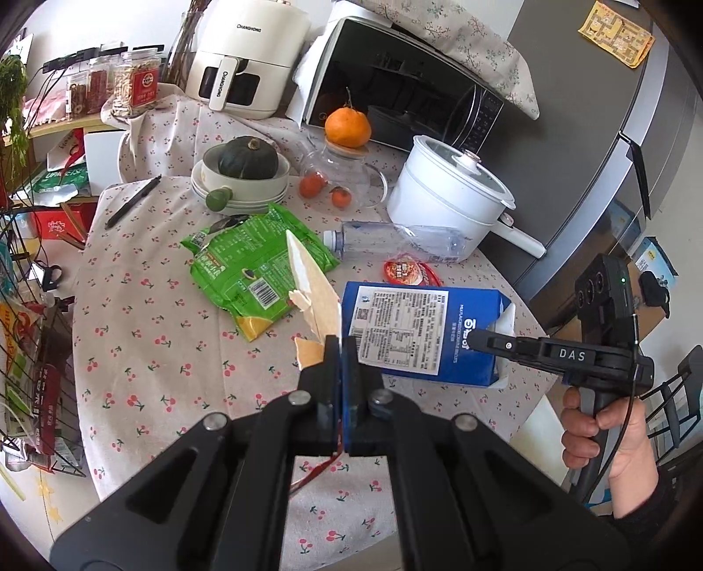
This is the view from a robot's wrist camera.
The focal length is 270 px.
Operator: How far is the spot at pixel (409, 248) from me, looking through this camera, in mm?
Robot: 399 mm
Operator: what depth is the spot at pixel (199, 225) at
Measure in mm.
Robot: 364 mm
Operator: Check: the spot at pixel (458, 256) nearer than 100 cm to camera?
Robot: Yes
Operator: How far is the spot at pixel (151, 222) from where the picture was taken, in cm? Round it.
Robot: 33 cm
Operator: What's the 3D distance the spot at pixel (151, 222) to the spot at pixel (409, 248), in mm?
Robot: 396 mm
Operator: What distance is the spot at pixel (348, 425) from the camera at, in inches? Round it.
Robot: 3 in
